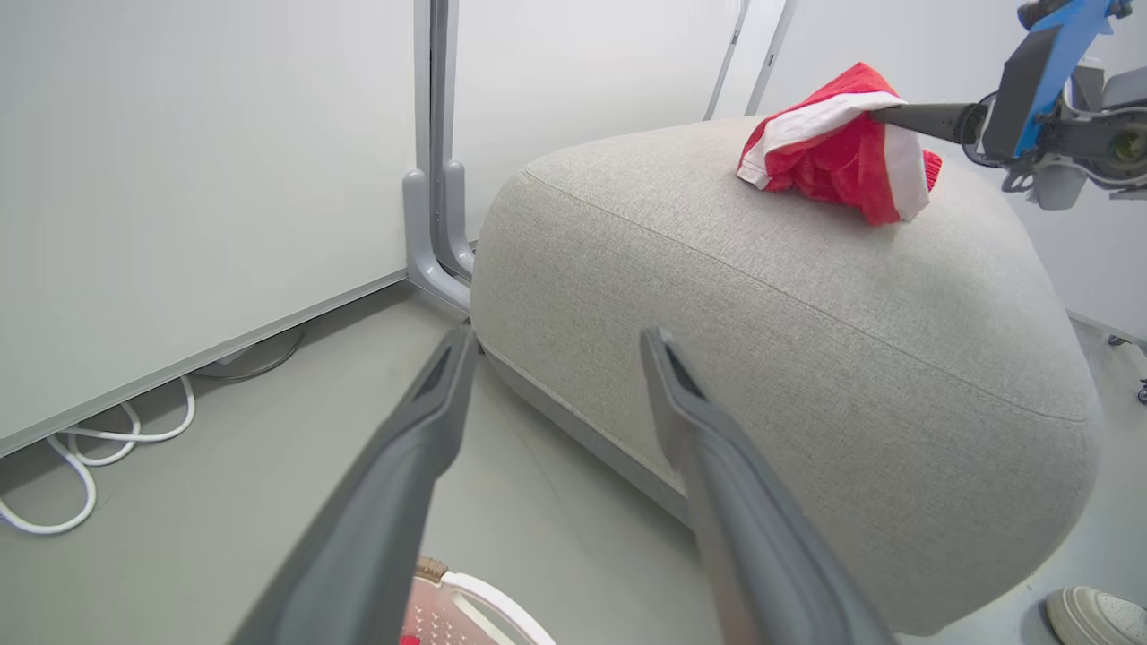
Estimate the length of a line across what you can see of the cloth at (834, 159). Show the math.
Real size ~ 12.1 cm
Opposite edges: (799, 104), (876, 225)
Size in pixels = sqrt((876 - 799)**2 + (225 - 104)**2) = 143 px
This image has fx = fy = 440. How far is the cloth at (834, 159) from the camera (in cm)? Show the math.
Distance = focal length * real size / size in pixels = 440 * 12.1 / 143 = 37.2 cm
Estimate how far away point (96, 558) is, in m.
0.38
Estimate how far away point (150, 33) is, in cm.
34.6
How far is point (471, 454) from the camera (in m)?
0.55
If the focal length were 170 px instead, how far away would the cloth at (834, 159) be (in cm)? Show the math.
Distance = focal length * real size / size in pixels = 170 * 12.1 / 143 = 14.4 cm
